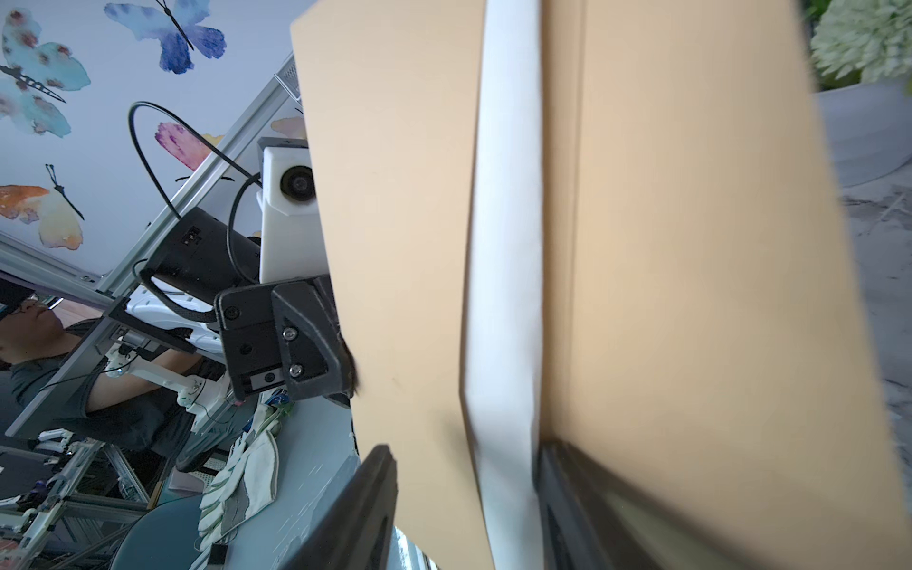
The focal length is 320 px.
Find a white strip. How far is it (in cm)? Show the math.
Position in the image: (505, 250)
Edge pixels: (467, 285), (542, 284)
Size in pixels = √((542 - 467)² + (285 - 284)²) = 75 px
Real size ≈ 1.8 cm
Distance = focal length × real size / size in pixels = 320 × 1.8 / 75 = 7.7 cm
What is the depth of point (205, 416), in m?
1.110
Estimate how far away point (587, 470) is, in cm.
8.1
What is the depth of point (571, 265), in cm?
7.0
